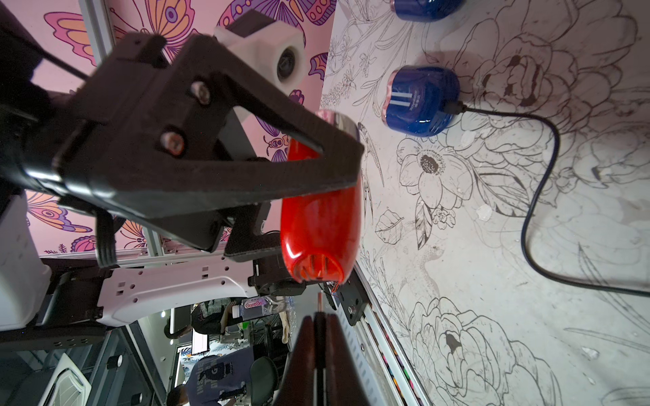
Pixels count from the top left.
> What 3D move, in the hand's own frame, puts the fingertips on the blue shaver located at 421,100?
0.085 m to the right, 0.071 m up and 0.145 m forward
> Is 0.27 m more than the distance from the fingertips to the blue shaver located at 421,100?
Yes
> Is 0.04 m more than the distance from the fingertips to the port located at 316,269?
Yes
